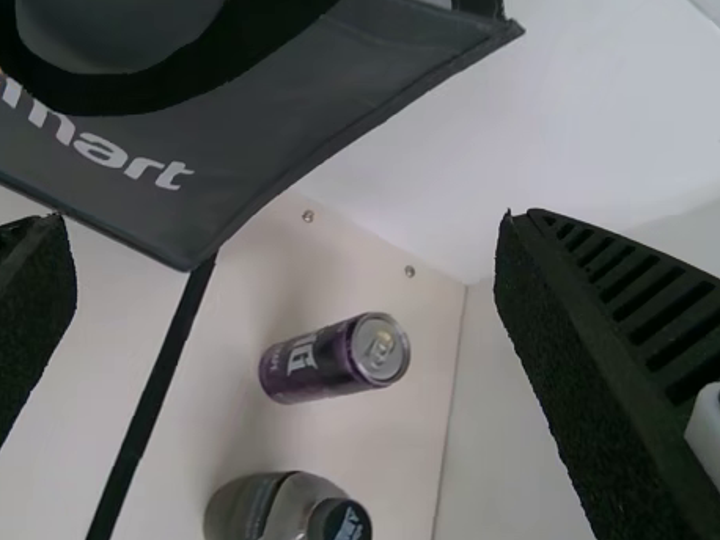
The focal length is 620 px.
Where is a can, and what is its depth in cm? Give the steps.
Pixel: (332, 358)
Edge pixels: (323, 328), (345, 395)
Size in pixels = √((345 - 323)² + (395 - 328)²) = 71 px
Physical size ≈ 5.4 cm
Depth = focal length × physical size / size in pixels = 620 × 5.4 / 71 = 47.2 cm
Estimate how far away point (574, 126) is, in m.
0.493
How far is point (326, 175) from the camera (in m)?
0.628
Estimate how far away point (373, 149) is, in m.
0.579
